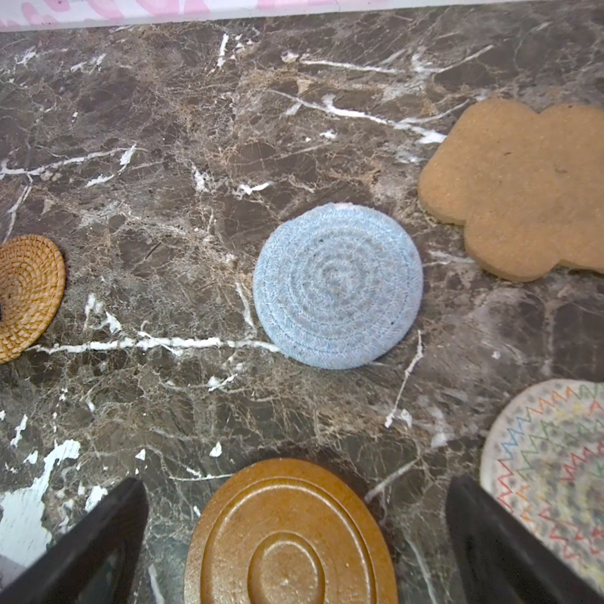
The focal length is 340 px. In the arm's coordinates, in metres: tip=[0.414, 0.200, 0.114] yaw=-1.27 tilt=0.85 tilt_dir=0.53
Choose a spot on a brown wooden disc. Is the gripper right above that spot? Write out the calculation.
Brown wooden disc: pixel (288, 539)
Going straight down, the gripper lands at: (337, 465)
Error right in the image: about -0.028 m
Error up in the image: about -0.033 m
Image right, in the arm's axes = (cos(yaw), sin(yaw)) = (cos(-1.27), sin(-1.27)) = (0.296, -0.955)
Image up, in the arm's axes = (-sin(yaw), cos(yaw)) = (0.955, 0.296)
Move = error right * image right + error up * image up = -0.028 * (0.296, -0.955) + (-0.033) * (0.955, 0.296) = (-0.040, 0.017) m
Goal = tip + move = (0.414, 0.200) + (-0.040, 0.017) = (0.374, 0.217) m
Length of the move = sqrt((-0.040)^2 + 0.017^2) = 0.043 m
Lined up (within 0.02 m)? 0.043 >= 0.02, so no
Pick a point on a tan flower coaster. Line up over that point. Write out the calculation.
Tan flower coaster: pixel (543, 183)
Going straight down, the gripper lands at: (337, 465)
Error right in the image: about 0.132 m
Error up in the image: about 0.145 m
Image right, in the arm's axes = (cos(yaw), sin(yaw)) = (cos(-1.27), sin(-1.27)) = (0.296, -0.955)
Image up, in the arm's axes = (-sin(yaw), cos(yaw)) = (0.955, 0.296)
Move = error right * image right + error up * image up = 0.132 * (0.296, -0.955) + 0.145 * (0.955, 0.296) = (0.178, -0.083) m
Goal = tip + move = (0.414, 0.200) + (0.178, -0.083) = (0.592, 0.117) m
Length of the move = sqrt(0.178^2 + (-0.083)^2) = 0.196 m
Lined up before moving (within 0.02 m)? 0.196 >= 0.02, so no
